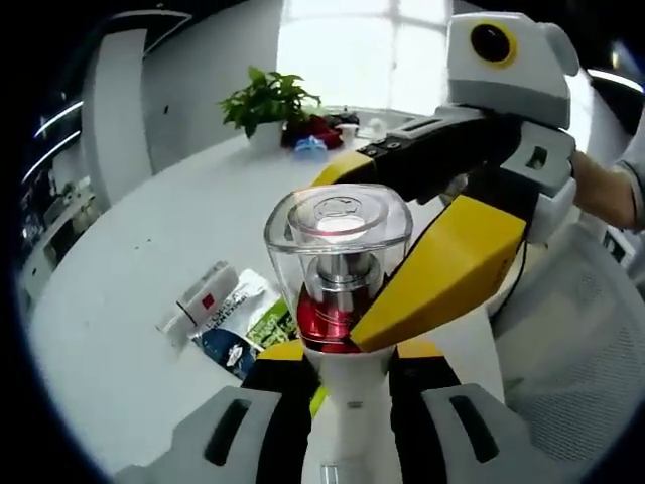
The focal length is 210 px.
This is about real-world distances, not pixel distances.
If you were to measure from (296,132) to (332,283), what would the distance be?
0.848 metres

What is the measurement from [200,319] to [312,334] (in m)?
0.193

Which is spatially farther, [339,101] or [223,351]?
[339,101]

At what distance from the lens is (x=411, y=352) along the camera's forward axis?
0.279ft

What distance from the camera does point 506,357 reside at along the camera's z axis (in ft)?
0.571

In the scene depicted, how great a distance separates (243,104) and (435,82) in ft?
6.124

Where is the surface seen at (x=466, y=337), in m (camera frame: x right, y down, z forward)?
(0.135, 0.098, 0.194)

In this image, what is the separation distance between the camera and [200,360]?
159 mm

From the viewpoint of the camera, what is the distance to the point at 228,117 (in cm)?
61.8

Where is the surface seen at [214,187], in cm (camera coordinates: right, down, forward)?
(-35.2, -16.8, 48.7)

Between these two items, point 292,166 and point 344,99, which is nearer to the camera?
point 292,166

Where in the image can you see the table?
[131,292]

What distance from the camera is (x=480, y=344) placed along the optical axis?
18.5 cm

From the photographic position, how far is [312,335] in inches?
2.82

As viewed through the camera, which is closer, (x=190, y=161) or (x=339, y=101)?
(x=190, y=161)

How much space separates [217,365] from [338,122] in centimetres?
121.8

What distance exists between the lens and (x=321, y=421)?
5.20 inches

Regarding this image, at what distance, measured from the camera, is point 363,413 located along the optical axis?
0.139 metres
